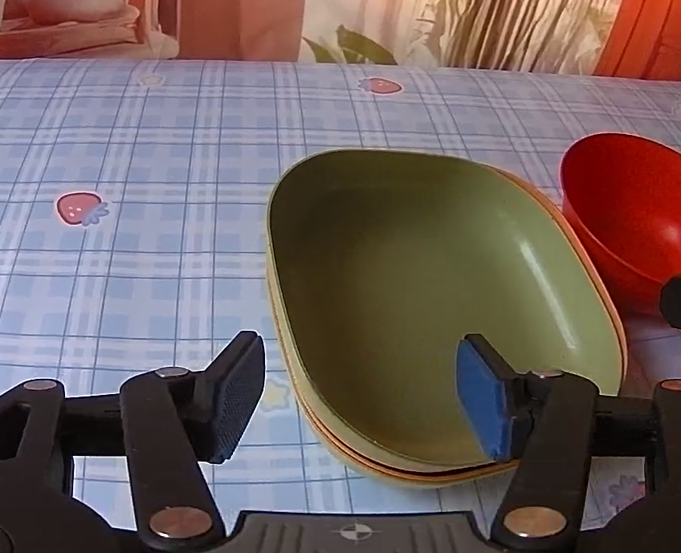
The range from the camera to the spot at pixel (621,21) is 44.4 cm.
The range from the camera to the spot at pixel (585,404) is 8.9 cm.
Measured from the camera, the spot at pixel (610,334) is 22.3 cm away.
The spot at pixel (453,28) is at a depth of 46.6 cm.
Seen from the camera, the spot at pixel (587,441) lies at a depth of 7.9 cm.
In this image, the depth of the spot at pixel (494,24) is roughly 46.4 cm.
